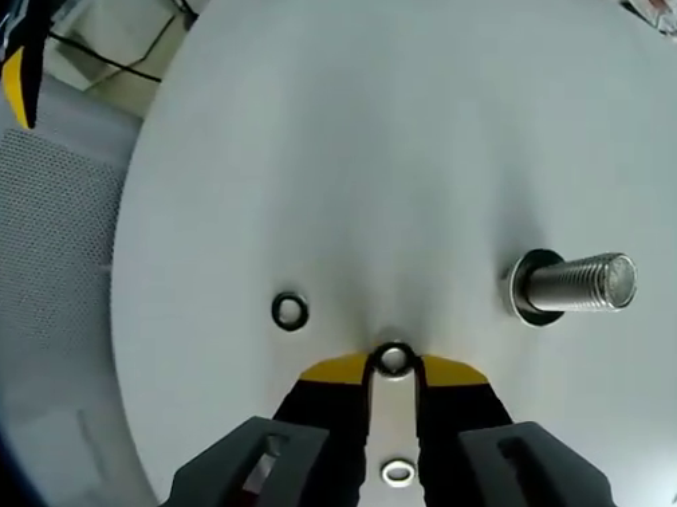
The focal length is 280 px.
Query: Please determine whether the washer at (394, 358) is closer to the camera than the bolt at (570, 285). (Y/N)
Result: N
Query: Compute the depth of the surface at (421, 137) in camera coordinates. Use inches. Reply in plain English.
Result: In camera coordinates, the surface at (421, 137) has a depth of 5.4 in.
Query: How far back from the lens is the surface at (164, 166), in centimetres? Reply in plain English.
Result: The depth of the surface at (164, 166) is 16.2 cm.
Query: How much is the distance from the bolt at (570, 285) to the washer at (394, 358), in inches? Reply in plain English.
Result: A straight line from the bolt at (570, 285) to the washer at (394, 358) would be 3.2 in long.
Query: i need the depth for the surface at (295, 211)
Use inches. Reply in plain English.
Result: In this image, the depth of the surface at (295, 211) is roughly 5.6 in.
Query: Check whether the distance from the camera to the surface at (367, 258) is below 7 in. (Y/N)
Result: Y
